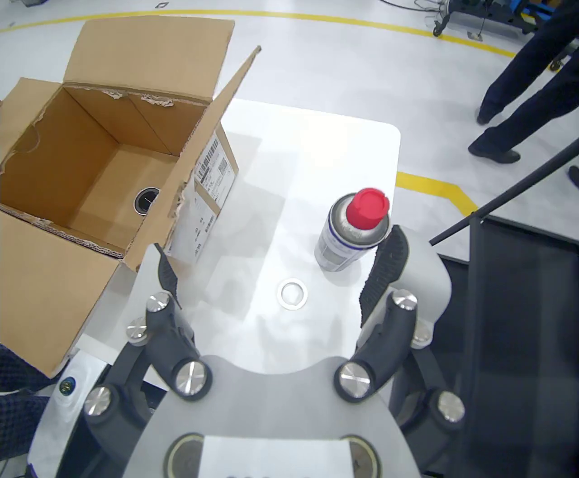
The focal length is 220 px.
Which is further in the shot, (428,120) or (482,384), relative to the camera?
(428,120)

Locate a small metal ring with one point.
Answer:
(292,293)

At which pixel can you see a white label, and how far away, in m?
[210, 163], 0.327 m

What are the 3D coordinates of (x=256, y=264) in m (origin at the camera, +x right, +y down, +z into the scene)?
(-0.045, 0.061, 0.374)

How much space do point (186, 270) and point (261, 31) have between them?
6.932 feet

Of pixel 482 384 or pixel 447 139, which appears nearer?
pixel 482 384

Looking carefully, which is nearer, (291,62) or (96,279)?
(96,279)

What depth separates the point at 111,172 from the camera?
450 mm

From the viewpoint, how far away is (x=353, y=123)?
45.8 cm

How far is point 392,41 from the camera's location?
1517mm

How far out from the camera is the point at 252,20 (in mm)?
1750

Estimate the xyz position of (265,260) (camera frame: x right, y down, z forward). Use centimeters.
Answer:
(-3.0, 5.5, 37.5)

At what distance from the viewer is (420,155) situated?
1103 millimetres

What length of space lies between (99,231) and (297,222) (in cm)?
38.4

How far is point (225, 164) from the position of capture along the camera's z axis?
0.375m

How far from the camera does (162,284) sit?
89mm

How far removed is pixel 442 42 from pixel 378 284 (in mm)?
2336

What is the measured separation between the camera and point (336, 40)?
1.556 metres

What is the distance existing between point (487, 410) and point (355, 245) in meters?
0.583
